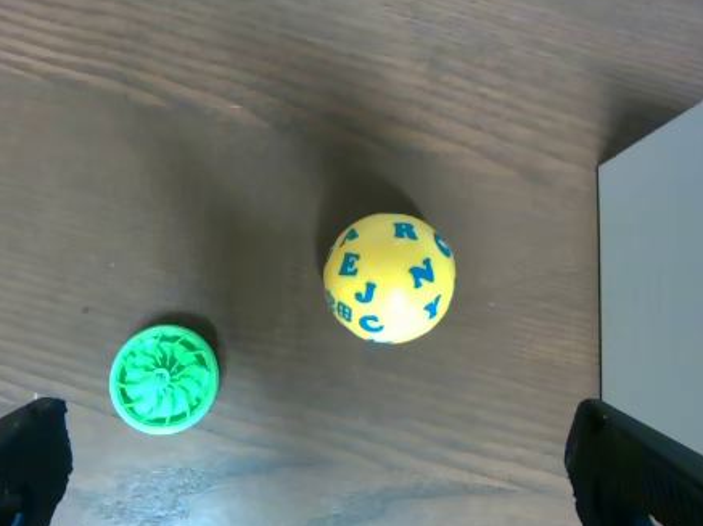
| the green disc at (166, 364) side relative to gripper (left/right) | Left. |
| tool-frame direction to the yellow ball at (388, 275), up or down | Down. |
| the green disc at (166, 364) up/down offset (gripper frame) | 9 centimetres down. |
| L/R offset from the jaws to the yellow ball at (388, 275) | 4 centimetres to the right. |
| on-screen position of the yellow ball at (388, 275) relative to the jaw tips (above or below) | Above. |
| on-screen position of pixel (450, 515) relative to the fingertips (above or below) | Below. |
